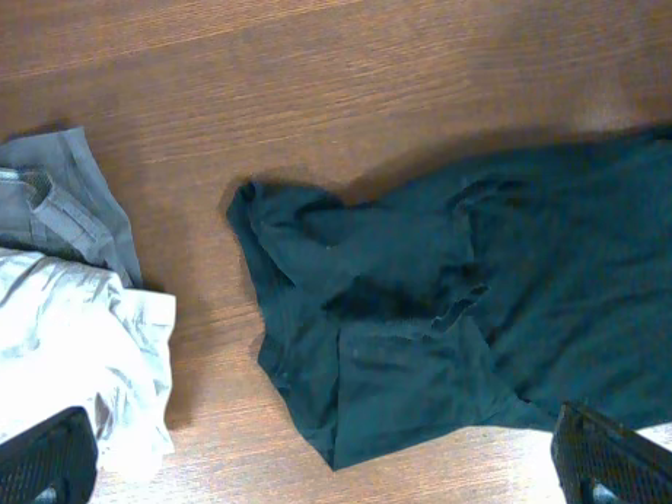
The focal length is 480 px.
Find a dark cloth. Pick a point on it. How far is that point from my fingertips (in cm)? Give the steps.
Where the fingertips would meet: pixel (323, 430), depth ≈ 9.5 cm
Dark cloth: pixel (567, 271), depth ≈ 40.7 cm
Forward = object depth - fingertip depth = 40.7 - 9.5 = 31.2 cm
Right of the fingertips ≈ 20.8 cm
Down from the fingertips ≈ -2.6 cm
Straight-line distance = sqrt(forward^2 + right^2 + down^2) = sqrt(31.2^2 + 20.8^2 + (-2.6)^2) = 37.6 cm
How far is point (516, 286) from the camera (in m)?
0.409
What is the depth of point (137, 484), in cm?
42.8
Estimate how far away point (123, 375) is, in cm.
36.4
